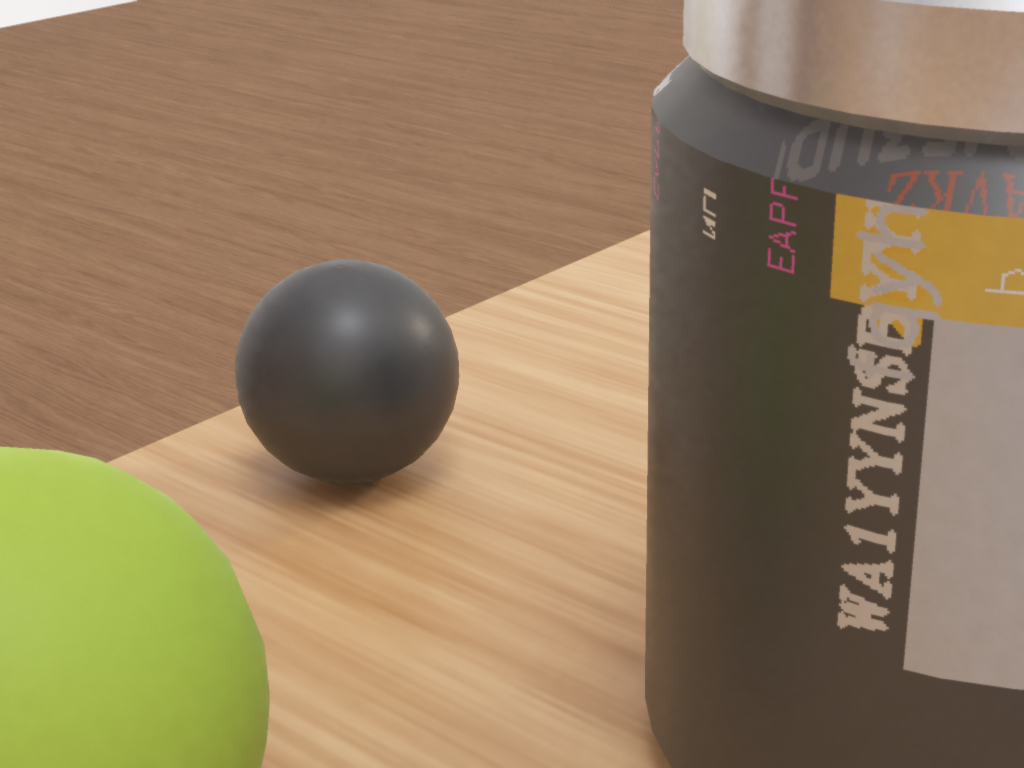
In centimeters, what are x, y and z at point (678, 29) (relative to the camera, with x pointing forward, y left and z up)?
(463.5, -47.4, 100.8)

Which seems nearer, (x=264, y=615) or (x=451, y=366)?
(x=264, y=615)

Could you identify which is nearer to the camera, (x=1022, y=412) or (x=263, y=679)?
(x=1022, y=412)

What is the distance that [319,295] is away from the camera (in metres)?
0.276

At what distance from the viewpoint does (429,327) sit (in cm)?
28.0

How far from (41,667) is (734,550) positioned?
0.075 m

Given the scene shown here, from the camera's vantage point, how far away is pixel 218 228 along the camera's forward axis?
310.6cm

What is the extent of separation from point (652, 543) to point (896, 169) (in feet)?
0.222

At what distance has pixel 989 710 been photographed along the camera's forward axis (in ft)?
0.558

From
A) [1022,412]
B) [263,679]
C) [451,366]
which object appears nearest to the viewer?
[1022,412]

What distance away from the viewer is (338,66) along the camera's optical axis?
4316 mm

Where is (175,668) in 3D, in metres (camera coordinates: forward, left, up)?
(0.167, 0.034, -0.029)

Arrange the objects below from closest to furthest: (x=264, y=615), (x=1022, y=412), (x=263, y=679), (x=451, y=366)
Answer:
(x=1022, y=412)
(x=263, y=679)
(x=264, y=615)
(x=451, y=366)

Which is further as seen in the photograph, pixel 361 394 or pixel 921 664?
pixel 361 394

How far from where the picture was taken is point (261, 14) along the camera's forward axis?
497.5 centimetres

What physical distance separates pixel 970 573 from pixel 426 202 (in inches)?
121.63

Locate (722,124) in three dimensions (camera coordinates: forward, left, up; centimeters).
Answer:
(17.1, -2.2, 2.7)

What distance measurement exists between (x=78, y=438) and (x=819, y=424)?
220.5 cm

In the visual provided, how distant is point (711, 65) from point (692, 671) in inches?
2.85

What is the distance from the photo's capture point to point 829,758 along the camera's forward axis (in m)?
0.181

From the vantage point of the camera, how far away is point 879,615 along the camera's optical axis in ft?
0.560

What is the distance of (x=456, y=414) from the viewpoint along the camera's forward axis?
320 millimetres

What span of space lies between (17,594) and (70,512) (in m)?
0.013
